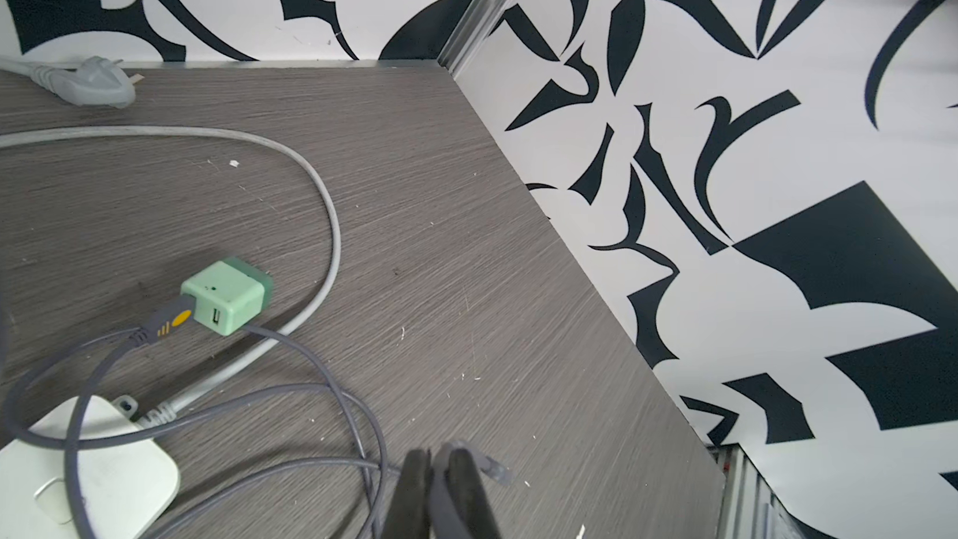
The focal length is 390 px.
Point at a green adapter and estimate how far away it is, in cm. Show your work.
Pixel: (231, 286)
Endpoints: (211, 264), (247, 322)
Apparent size = √((247 − 211)² + (322 − 264)²) = 68 px
Physical size ≈ 4.4 cm
Distance from the camera = focal length × physical size / apparent size = 390 × 4.4 / 68 = 25.2 cm
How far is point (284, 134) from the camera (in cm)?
40.2
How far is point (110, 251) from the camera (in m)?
0.268
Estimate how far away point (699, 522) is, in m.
0.475
